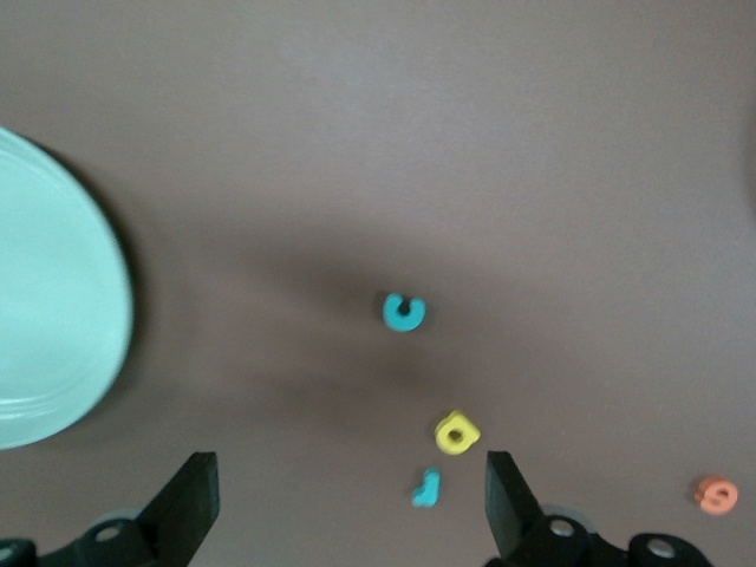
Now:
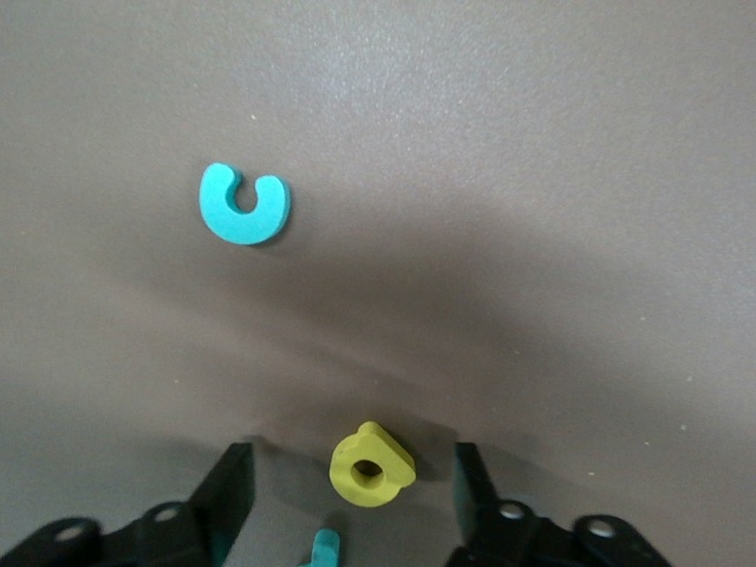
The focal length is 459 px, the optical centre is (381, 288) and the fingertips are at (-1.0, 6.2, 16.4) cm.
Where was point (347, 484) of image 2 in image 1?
[444, 443]
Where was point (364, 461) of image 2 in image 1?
[453, 431]
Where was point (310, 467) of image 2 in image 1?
[424, 434]
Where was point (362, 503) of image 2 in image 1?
[451, 452]
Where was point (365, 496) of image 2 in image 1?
[453, 449]
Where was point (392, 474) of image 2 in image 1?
[467, 436]
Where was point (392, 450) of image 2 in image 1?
[468, 424]
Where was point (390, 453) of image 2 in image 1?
[467, 425]
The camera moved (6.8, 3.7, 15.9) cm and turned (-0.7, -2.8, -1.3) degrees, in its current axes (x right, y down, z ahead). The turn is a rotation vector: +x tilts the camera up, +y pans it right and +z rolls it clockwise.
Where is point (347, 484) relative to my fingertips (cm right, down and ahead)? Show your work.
In image 1: (444, 443)
Lens distortion: small
Corrected for the turn = (444, 443) rotated by (0.7, 2.8, 1.3) degrees = (463, 440)
Shift in x = 463 - 347 = 116 px
Pixels from centre = 463 - 381 = 82 px
Depth = (focal length * move right - pixels from centre * move ahead) / shift = (459 * 6.8 - 82 * 15.9) / 116 = (3121.2 - 1303.8) / 116 = 1817.4 / 116 = 15.7 cm
Right of the camera = (x - centre x) * depth / focal length = (347 - 381) * 15.7 / 459 = -1.2 cm
Down from the camera = (y - centre y) * depth / focal length = (484 - 288) * 15.7 / 459 = 6.7 cm
Offset = (right, down, depth) - fingertips = (-1.2, 6.7, 15.7) - (-1.0, 6.2, 16.4) = (-0.2, 0.5, -0.7) cm
Between the fingers? yes
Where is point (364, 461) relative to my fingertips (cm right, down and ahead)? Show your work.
In image 1: (453, 431)
Lens distortion: small
Corrected for the turn = (453, 431) rotated by (0.7, 2.8, 1.3) degrees = (473, 428)
Shift in x = 473 - 364 = 109 px
Pixels from centre = 473 - 381 = 92 px
Depth = (focal length * move right - pixels from centre * move ahead) / shift = (459 * 6.8 - 92 * 15.9) / 109 = (3121.2 - 1462.8) / 109 = 1658.4 / 109 = 15.2 cm
Right of the camera = (x - centre x) * depth / focal length = (364 - 381) * 15.2 / 459 = -0.6 cm
Down from the camera = (y - centre y) * depth / focal length = (461 - 288) * 15.2 / 459 = 5.7 cm
Offset = (right, down, depth) - fingertips = (-0.6, 5.7, 15.2) - (-1.0, 6.2, 16.4) = (0.4, -0.5, -1.2) cm
Between the fingers? yes
